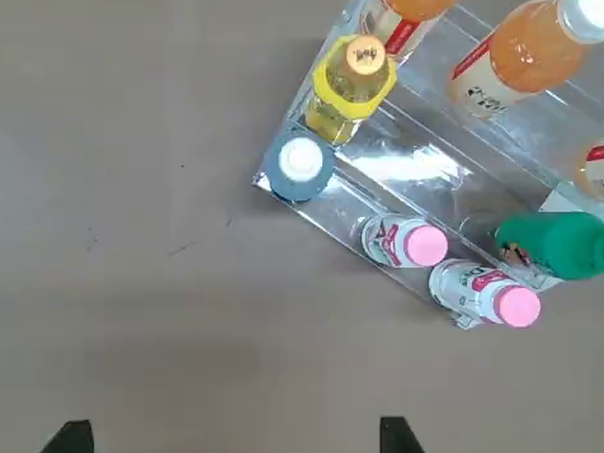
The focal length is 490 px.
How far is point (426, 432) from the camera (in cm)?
68.5
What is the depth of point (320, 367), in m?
0.683
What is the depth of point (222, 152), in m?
0.668
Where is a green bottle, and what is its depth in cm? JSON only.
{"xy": [569, 244], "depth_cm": 43.6}
